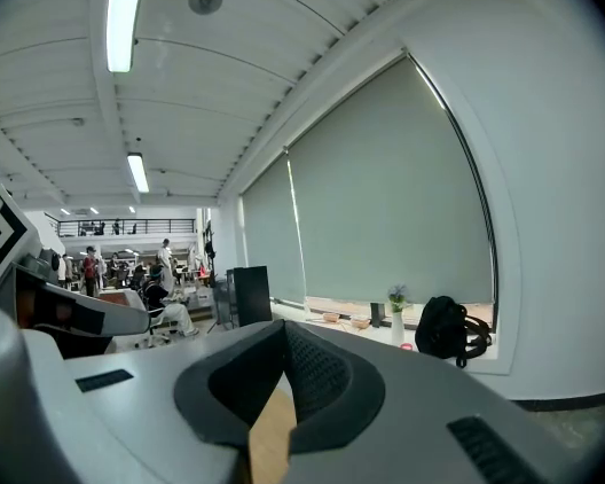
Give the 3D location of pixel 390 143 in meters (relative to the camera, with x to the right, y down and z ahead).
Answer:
(0.688, -0.750, 1.163)

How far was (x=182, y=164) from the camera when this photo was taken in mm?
2382

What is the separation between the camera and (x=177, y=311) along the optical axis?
86.35 inches

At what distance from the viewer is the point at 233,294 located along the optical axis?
5.939 ft

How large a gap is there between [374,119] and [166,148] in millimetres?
2668

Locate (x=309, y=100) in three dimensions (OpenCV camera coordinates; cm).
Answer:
(10.3, -149.1, 151.8)

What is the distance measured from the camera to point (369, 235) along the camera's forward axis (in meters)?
1.376

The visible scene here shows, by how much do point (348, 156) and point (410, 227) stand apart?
0.825 meters

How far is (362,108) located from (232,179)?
103.38 inches

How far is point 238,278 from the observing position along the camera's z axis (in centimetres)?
174.2

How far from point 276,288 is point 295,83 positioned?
2.652 meters

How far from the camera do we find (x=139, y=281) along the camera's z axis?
10.961 ft

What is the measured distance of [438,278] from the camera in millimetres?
991

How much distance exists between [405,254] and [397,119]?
40.17 inches

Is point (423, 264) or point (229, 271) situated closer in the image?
point (423, 264)

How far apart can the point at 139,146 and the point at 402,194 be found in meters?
3.172

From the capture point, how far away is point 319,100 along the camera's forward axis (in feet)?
4.732

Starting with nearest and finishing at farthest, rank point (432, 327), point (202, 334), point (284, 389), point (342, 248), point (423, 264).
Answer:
point (284, 389) → point (432, 327) → point (423, 264) → point (342, 248) → point (202, 334)

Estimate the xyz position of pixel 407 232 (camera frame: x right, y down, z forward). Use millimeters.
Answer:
(749, -67, 1144)

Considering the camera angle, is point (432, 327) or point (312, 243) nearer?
point (432, 327)

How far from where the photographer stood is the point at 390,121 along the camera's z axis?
112.5 cm

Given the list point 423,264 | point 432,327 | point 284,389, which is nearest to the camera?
point 284,389

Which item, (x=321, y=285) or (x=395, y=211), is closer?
(x=395, y=211)
